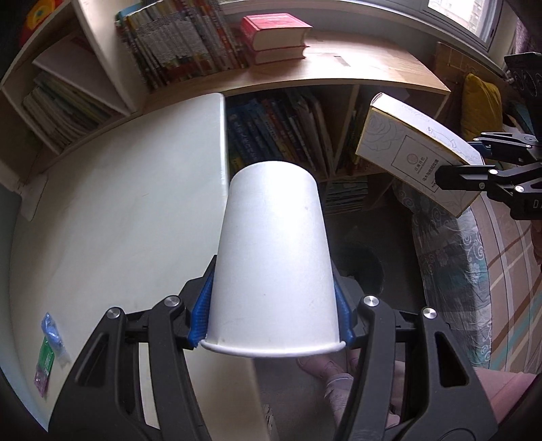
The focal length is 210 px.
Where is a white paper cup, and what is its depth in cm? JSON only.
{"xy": [273, 305], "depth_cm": 6.4}
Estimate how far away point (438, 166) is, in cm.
11.2
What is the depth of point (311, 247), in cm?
8.2
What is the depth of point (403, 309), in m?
0.779
